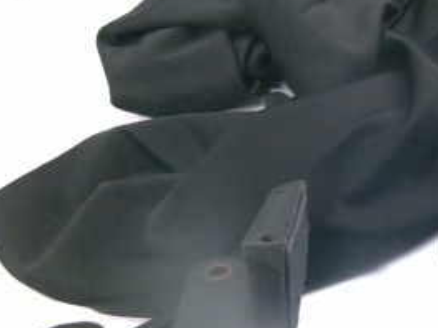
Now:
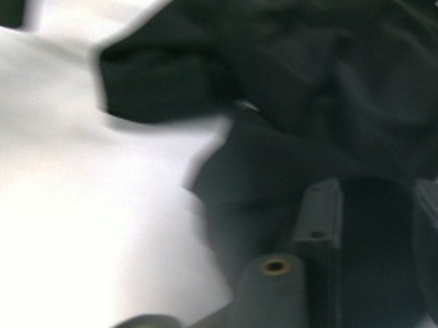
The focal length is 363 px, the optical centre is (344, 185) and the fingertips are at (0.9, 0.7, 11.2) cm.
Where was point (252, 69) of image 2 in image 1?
[291, 44]
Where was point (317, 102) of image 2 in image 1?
[370, 76]
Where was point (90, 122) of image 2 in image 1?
[99, 117]
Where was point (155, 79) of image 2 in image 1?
[170, 62]
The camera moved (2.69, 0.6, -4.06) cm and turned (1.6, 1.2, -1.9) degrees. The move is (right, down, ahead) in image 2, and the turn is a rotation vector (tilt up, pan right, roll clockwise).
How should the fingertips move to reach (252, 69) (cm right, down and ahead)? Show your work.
In image 1: (291, 44)
Lens distortion: small
With the camera's turn undone = (291, 44) rotated by (-1.6, -1.2, 1.9) degrees = (288, 53)
Disparity in x = 288 - 252 = 36 px
Pixels from centre = 288 - 344 = -56 px
Depth = (focal length * move right - pixels from centre * move ahead) / disparity = (363 * 2.69 - (-56) * (-4.06)) / 36 = (976.47 - 227.36) / 36 = 749.11 / 36 = 20.8 cm
Right of the camera = (x - centre x) * depth / focal length = (252 - 344) * 20.8 / 363 = -5.3 cm
Down from the camera = (y - centre y) * depth / focal length = (69 - 185) * 20.8 / 363 = -6.6 cm
Offset = (right, down, depth) - fingertips = (-5.3, -6.6, 20.8) - (0.9, 0.7, 11.2) = (-6.2, -7.3, 9.6) cm
Between the fingers? no
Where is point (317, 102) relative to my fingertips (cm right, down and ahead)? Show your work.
In image 1: (370, 76)
Lens distortion: small
With the camera's turn undone = (370, 76) rotated by (-1.6, -1.2, 1.9) degrees = (366, 88)
Disparity in x = 366 - 317 = 49 px
Pixels from centre = 366 - 344 = 22 px
Depth = (focal length * move right - pixels from centre * move ahead) / disparity = (363 * 2.69 - 22 * (-4.06)) / 49 = (976.47 - (-89.32)) / 49 = 1065.79 / 49 = 21.8 cm
Right of the camera = (x - centre x) * depth / focal length = (317 - 344) * 21.8 / 363 = -1.6 cm
Down from the camera = (y - centre y) * depth / focal length = (102 - 185) * 21.8 / 363 = -5.0 cm
Offset = (right, down, depth) - fingertips = (-1.6, -5.0, 21.8) - (0.9, 0.7, 11.2) = (-2.5, -5.7, 10.6) cm
Between the fingers? no
